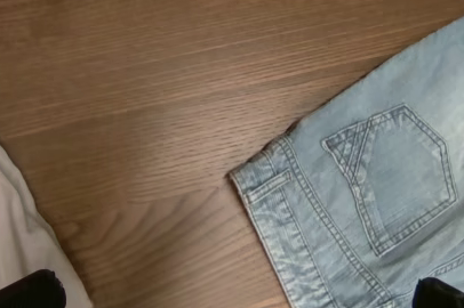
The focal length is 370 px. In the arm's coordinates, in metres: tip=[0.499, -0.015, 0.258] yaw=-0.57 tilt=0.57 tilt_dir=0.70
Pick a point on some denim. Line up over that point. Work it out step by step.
Denim: pixel (415, 185)
Spot straight below the gripper: (185, 217)
Error right in the image ≈ 0.244 m
Error up in the image ≈ 0.032 m
Image right, in the arm's axes = (cos(yaw), sin(yaw)) = (cos(-0.57), sin(-0.57)) = (0.842, -0.540)
Image up, in the arm's axes = (-sin(yaw), cos(yaw)) = (0.540, 0.842)
Move = error right * image right + error up * image up = 0.244 * (0.842, -0.540) + 0.032 * (0.540, 0.842) = (0.223, -0.105) m
Target = tip + move = (0.499, -0.015) + (0.223, -0.105) = (0.722, -0.120) m
Length of the move = sqrt(0.223^2 + (-0.105)^2) = 0.246 m
Lined up before the move (within 0.02 m)? 0.246 >= 0.02, so no
